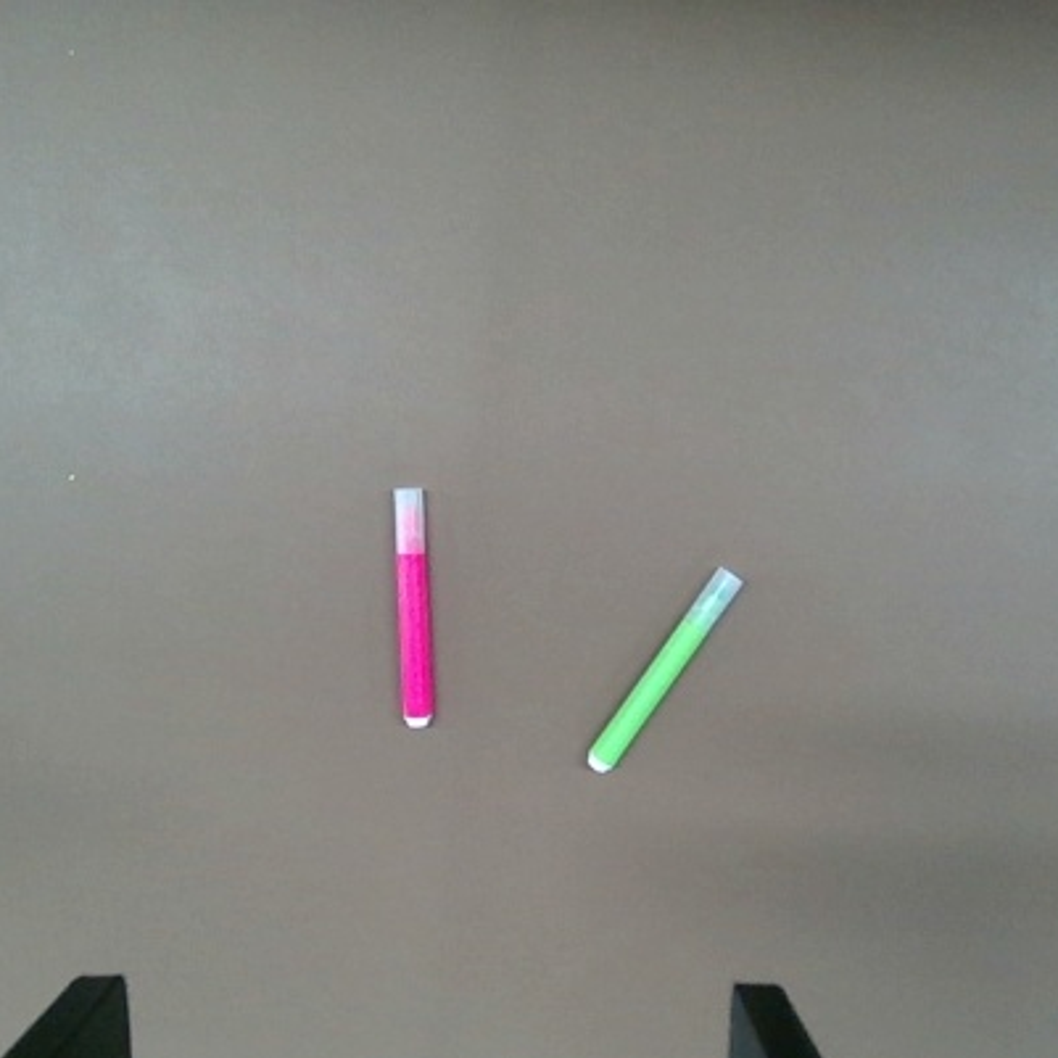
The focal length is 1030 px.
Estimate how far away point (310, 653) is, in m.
0.579
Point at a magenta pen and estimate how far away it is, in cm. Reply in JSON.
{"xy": [412, 610], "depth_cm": 56.6}
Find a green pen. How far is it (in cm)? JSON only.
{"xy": [660, 671], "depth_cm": 56.5}
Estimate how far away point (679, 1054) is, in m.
0.612
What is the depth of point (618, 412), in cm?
55.1
